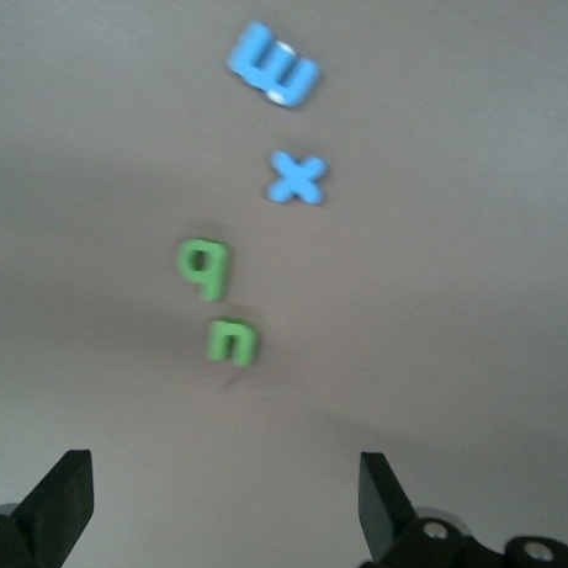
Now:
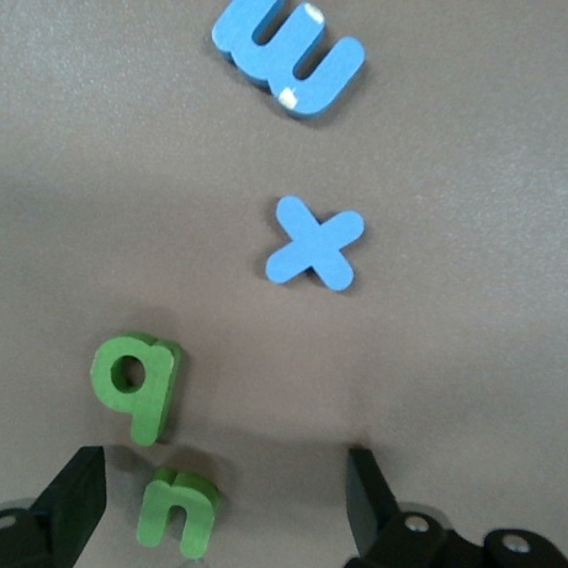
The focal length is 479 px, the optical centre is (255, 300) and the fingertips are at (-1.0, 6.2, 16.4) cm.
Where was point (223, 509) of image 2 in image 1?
[261, 338]
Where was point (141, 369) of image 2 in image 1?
[205, 257]
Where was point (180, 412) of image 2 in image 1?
[231, 282]
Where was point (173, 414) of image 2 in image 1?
[227, 283]
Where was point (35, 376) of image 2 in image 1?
[144, 266]
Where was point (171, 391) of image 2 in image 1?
[224, 269]
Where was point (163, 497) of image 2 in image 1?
[220, 330]
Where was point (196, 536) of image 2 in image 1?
[243, 352]
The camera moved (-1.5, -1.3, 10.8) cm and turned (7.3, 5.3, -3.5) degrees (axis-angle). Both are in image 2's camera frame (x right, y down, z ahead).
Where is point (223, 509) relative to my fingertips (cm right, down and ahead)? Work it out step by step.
Same point in image 1: (261, 338)
Lens distortion: small
Corrected for the turn = (261, 338) rotated by (-7.3, -5.3, 3.5) degrees = (212, 400)
Parallax in y = 400 - 509 = -109 px
Pixels from centre = 400 - 300 = 100 px
Depth = (focal length * move down - pixels from centre * move ahead) / parallax = (479 * (-1.3) - 100 * 10.8) / (-109) = (-622.7 - 1080) / (-109) = -1702.7 / (-109) = 15.6 cm
Right of the camera = (x - centre x) * depth / focal length = (223 - 255) * 15.6 / 479 = -1.0 cm
Down from the camera = (y - centre y) * depth / focal length = (509 - 300) * 15.6 / 479 = 6.8 cm
Offset = (right, down, depth) - fingertips = (-1.0, 6.8, 15.6) - (-1.0, 6.2, 16.4) = (0.0, 0.6, -0.8) cm
Would the fingertips close on that exact spot? yes
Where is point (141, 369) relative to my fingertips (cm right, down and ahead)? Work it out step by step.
Same point in image 1: (205, 257)
Lens distortion: small
Corrected for the turn = (205, 257) rotated by (-7.3, -5.3, 3.5) degrees = (161, 314)
Parallax in y = 314 - 369 = -55 px
Pixels from centre = 314 - 300 = 14 px
Depth = (focal length * move down - pixels from centre * move ahead) / parallax = (479 * (-1.3) - 14 * 10.8) / (-55) = (-622.7 - 151.2) / (-55) = -773.9 / (-55) = 14.1 cm
Right of the camera = (x - centre x) * depth / focal length = (141 - 255) * 14.1 / 479 = -3.4 cm
Down from the camera = (y - centre y) * depth / focal length = (369 - 300) * 14.1 / 479 = 2.0 cm
Offset = (right, down, depth) - fingertips = (-3.4, 2.0, 14.1) - (-1.0, 6.2, 16.4) = (-2.4, -4.2, -2.3) cm
Would the fingertips close on that exact spot? no
